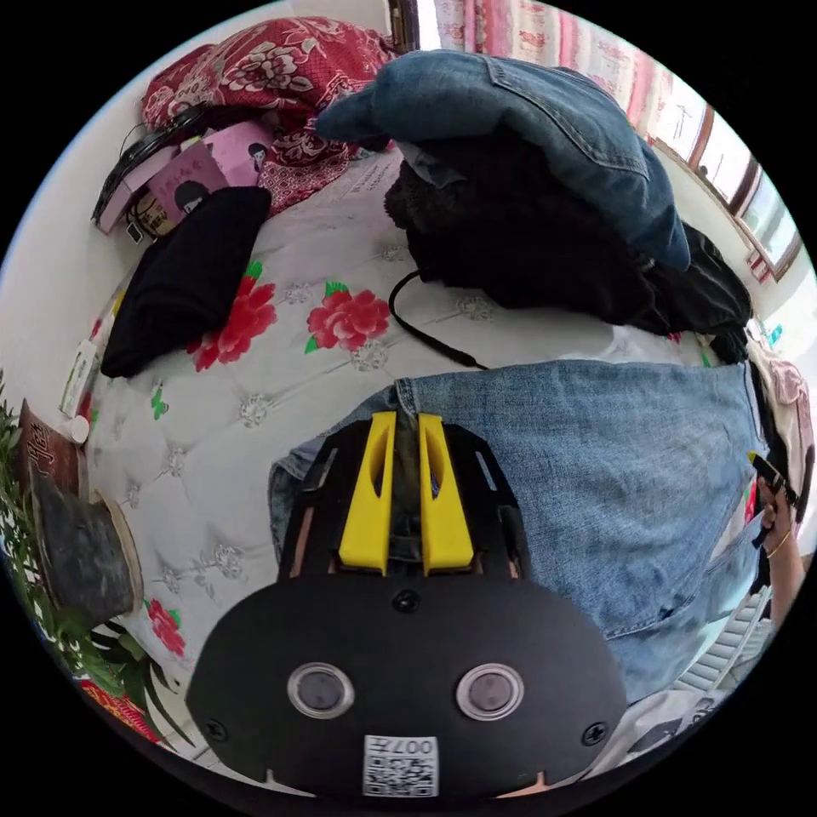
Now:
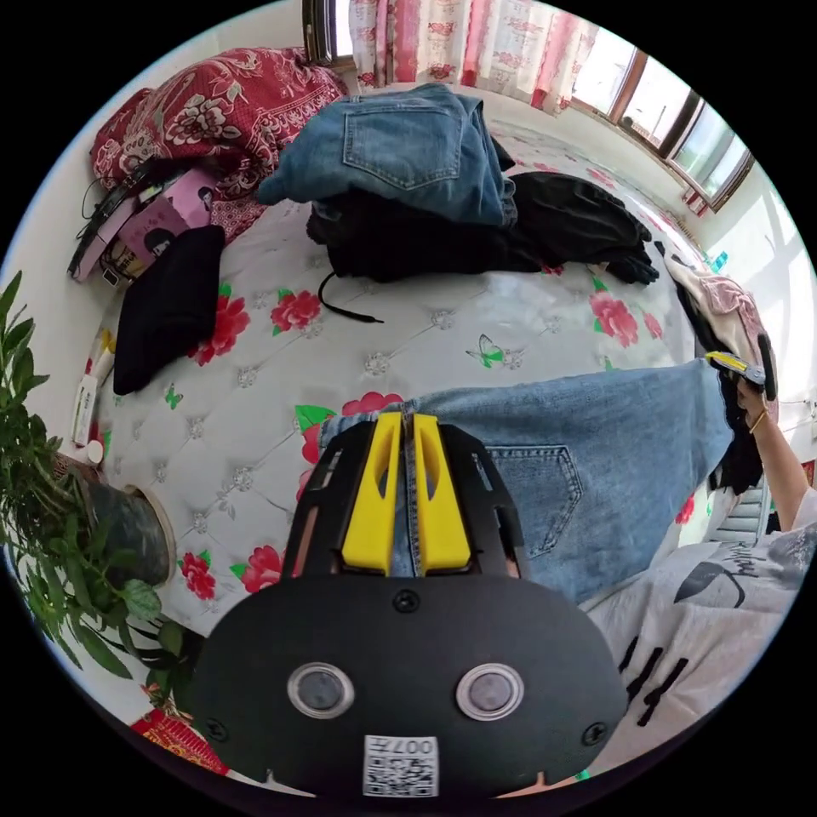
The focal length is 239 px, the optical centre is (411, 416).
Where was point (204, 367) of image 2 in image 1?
[201, 374]
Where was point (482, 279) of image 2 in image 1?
[613, 333]
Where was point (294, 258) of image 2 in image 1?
[359, 241]
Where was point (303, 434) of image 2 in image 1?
hidden
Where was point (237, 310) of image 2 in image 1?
[261, 300]
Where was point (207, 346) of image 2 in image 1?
[211, 344]
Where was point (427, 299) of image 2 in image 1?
[551, 346]
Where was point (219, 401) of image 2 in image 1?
[209, 434]
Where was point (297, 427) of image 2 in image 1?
hidden
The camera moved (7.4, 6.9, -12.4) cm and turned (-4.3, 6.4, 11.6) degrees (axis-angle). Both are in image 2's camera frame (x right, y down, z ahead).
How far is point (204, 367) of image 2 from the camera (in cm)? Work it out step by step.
In image 1: (201, 374)
Lens distortion: too large to triangulate
Depth by eye ≈ 30.2 cm
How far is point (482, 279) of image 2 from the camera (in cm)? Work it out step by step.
In image 1: (613, 333)
Lens distortion: too large to triangulate
Depth by eye ≈ 36.2 cm
